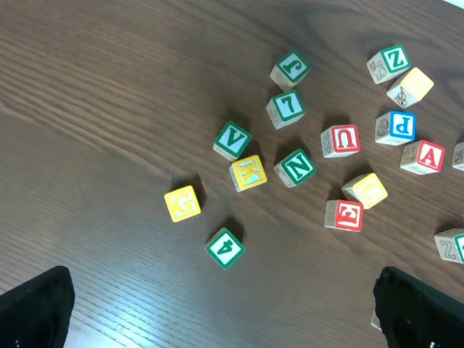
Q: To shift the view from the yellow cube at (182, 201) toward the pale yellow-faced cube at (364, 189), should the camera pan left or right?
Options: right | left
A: right
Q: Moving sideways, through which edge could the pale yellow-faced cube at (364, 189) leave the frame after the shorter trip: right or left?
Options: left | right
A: right
